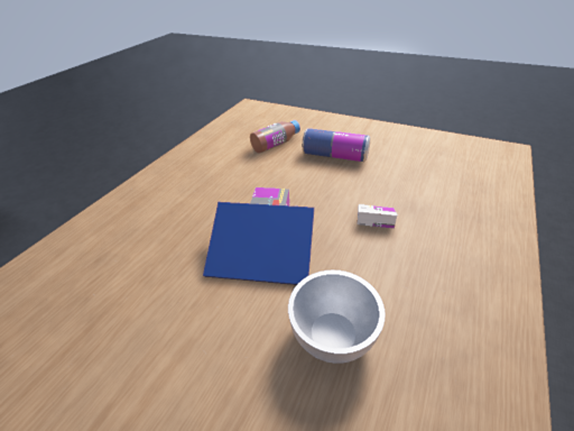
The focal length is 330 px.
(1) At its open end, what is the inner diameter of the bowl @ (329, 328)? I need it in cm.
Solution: 9.4
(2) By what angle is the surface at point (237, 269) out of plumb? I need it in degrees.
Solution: 64
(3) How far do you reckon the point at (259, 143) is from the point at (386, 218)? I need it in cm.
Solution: 32.1
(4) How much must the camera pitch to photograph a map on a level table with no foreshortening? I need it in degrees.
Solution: 49
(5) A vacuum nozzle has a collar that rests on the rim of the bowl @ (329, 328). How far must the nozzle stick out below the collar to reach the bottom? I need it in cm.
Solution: 5.2
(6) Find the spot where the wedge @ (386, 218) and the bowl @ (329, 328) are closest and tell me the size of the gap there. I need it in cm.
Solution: 15.1
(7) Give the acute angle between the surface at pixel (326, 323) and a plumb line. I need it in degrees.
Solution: 90
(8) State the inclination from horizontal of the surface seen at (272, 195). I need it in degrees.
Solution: 0
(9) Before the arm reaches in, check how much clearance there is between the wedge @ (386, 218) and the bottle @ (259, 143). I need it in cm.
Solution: 24.7
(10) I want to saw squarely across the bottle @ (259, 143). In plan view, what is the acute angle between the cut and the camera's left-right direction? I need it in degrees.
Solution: 54
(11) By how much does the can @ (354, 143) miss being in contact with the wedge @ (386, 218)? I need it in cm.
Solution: 12.4
